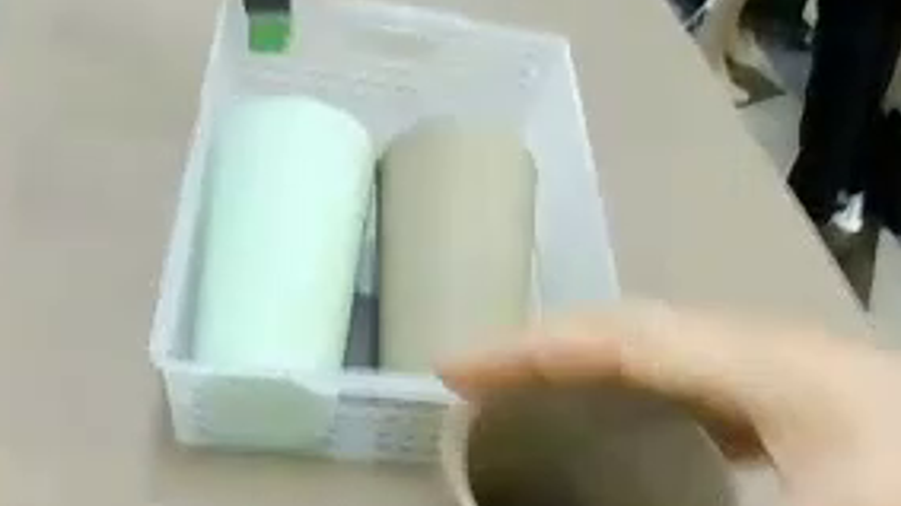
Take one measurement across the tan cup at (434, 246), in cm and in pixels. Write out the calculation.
Physical span ≈ 7.4 cm
Endpoints: (380, 246), (533, 246)
Span in the image = 533 - 380 = 153 px
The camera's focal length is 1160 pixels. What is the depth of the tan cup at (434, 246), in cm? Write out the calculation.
Depth = focal length * physical span / span in the image = 1160 * 7.4 / 153 = 56.1 cm
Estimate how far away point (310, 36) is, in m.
0.67
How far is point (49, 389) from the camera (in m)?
0.54
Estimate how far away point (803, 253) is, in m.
0.73
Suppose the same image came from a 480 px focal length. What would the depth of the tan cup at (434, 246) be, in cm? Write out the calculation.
Depth = focal length * physical span / span in the image = 480 * 7.4 / 153 = 23.2 cm
